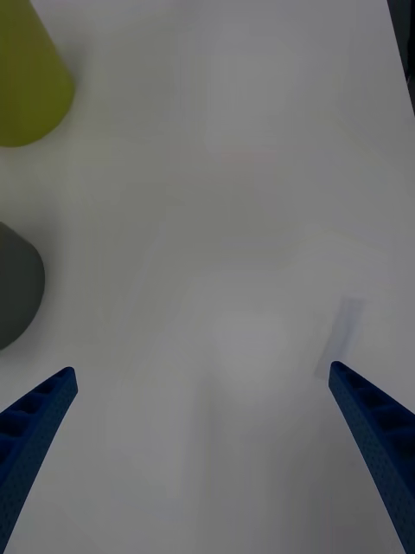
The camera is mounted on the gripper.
depth reading for the green bin at pixel (31, 78):
422 millimeters
camera-nearest of point (266, 196) and point (312, 531):
Point (312, 531)
depth margin point (131, 74) over point (79, 257):
74 millimeters
